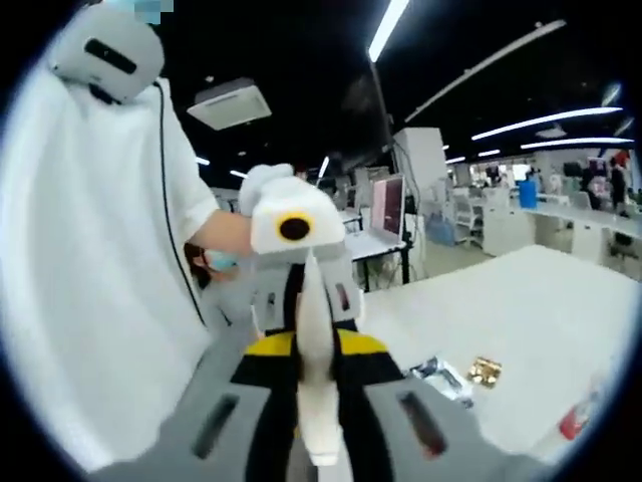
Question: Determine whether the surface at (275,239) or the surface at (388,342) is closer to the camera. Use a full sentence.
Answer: Of the surface at (275,239) and the surface at (388,342), the lower depth value goes to the surface at (275,239).

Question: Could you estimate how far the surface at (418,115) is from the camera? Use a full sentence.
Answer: Looking through the camera, the surface at (418,115) is about 143.6 in away.

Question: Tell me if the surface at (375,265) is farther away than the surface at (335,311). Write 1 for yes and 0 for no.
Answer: 1

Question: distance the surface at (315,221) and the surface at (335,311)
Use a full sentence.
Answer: The segment joining the surface at (315,221) and the surface at (335,311) has a length of 2.7 in.

